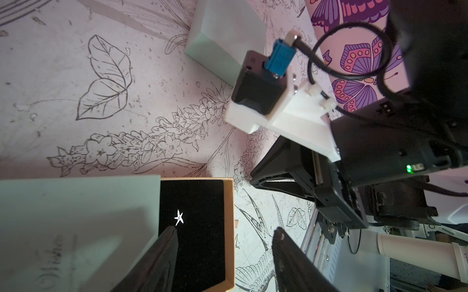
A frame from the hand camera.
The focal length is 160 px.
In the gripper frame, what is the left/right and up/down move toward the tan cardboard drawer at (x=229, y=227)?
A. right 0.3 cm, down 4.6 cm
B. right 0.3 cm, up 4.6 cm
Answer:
A
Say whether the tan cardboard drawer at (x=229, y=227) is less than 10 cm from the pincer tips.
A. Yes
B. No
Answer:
A
